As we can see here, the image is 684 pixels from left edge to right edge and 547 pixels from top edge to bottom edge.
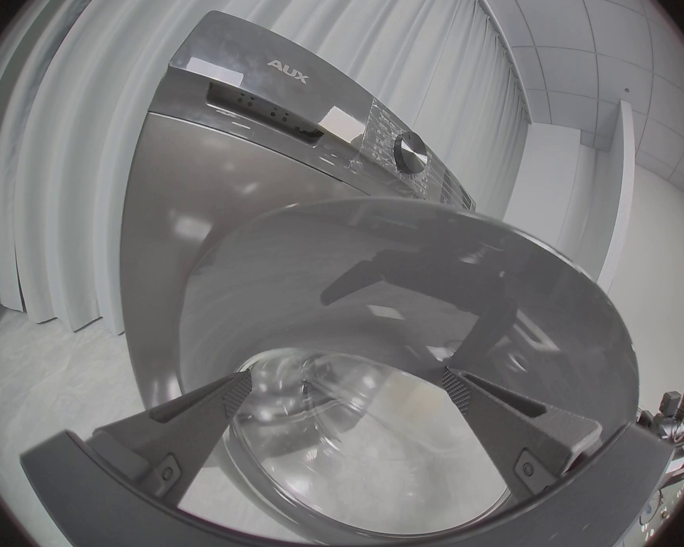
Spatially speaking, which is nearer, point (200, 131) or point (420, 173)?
point (200, 131)

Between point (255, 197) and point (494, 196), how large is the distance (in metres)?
2.231

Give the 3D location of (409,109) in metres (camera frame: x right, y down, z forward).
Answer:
(0.326, -0.793, 0.795)

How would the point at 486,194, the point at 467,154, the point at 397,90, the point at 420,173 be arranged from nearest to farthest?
the point at 420,173 → the point at 397,90 → the point at 467,154 → the point at 486,194

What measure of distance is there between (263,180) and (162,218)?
106 mm

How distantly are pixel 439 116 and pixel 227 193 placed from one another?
4.151ft

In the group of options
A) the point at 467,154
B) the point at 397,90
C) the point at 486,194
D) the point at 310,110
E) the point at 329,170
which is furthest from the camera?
the point at 486,194

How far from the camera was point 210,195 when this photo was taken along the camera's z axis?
16.8 cm

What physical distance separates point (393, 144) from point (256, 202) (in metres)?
0.190

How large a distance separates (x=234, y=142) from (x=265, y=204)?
6.9cm

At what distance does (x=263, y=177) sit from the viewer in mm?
186

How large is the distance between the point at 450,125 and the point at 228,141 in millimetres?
1361

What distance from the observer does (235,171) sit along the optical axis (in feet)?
0.557

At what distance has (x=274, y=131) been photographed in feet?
0.555

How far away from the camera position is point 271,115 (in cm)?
16.0

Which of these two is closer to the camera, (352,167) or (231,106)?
(231,106)

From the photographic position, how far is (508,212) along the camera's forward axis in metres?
1.947

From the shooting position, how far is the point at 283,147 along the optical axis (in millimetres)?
181

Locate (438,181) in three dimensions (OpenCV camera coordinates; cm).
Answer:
(16.8, -16.0, 31.6)

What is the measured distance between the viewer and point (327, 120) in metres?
0.182

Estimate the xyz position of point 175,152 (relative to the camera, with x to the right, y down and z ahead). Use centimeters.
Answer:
(-14.9, -10.8, 13.3)

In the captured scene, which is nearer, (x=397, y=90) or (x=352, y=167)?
(x=352, y=167)

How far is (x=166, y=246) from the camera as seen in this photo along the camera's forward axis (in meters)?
0.164
